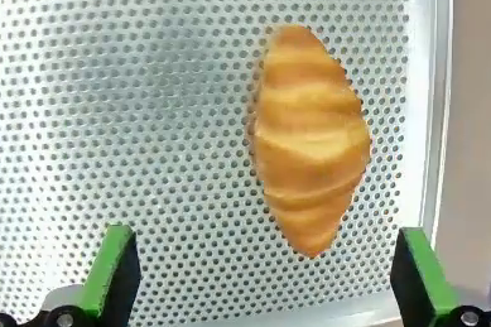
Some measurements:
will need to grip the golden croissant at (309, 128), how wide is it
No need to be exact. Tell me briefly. The golden croissant at (309, 128) measures 0.07 m across.
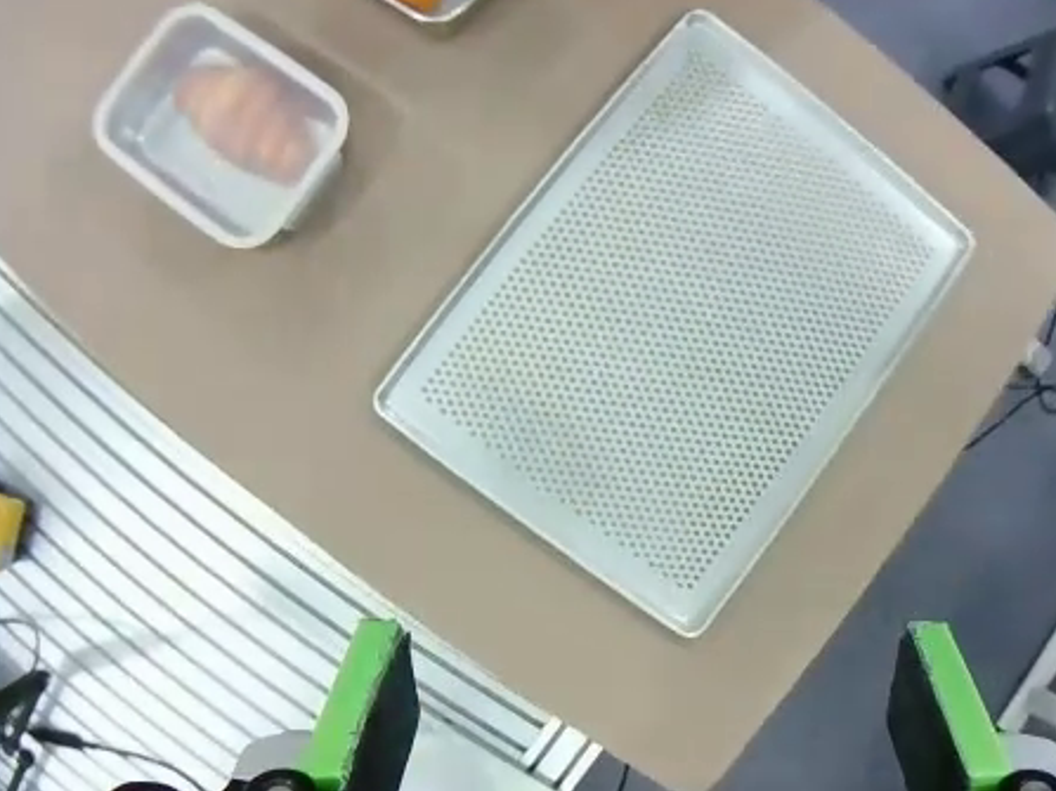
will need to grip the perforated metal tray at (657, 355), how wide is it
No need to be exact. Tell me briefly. The perforated metal tray at (657, 355) measures 0.31 m across.
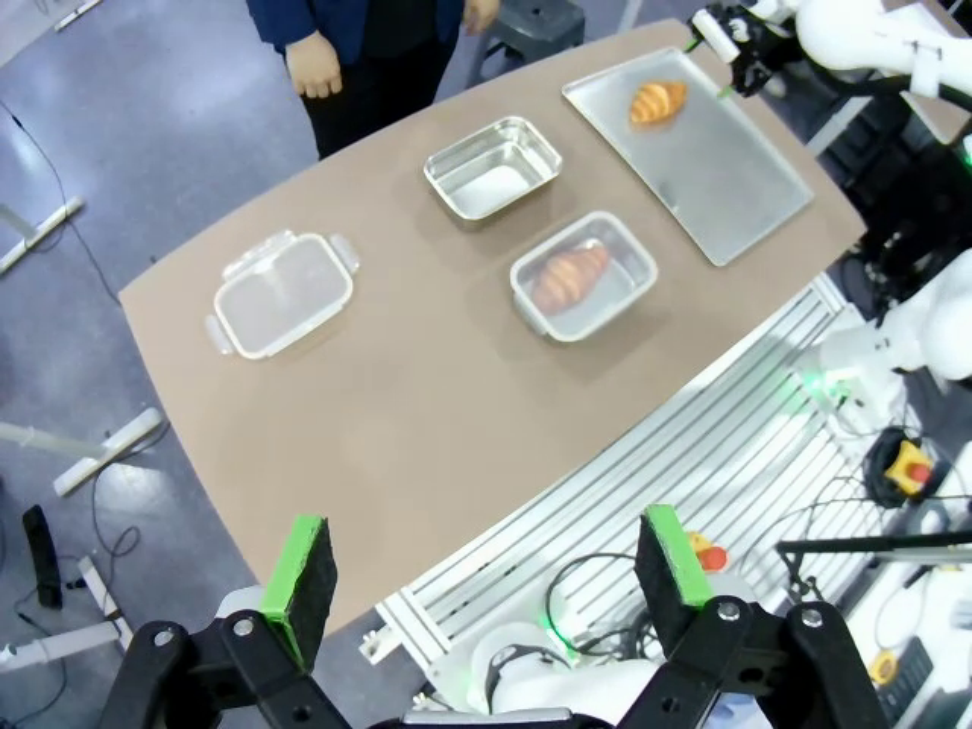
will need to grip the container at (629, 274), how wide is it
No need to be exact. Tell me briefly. The container at (629, 274) measures 0.14 m across.
